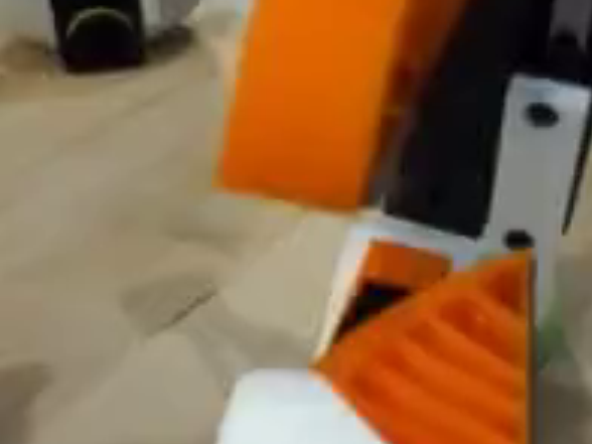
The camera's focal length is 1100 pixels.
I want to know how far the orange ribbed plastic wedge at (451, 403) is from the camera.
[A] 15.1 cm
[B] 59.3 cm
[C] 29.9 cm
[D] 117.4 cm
A
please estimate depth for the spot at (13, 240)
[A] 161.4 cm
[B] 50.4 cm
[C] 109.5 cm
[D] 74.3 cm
B
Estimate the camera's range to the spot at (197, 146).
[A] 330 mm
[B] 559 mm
B
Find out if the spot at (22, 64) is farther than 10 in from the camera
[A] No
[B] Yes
B
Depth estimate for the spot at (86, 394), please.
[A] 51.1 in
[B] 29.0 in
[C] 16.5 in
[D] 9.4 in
C
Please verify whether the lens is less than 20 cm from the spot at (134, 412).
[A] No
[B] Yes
A
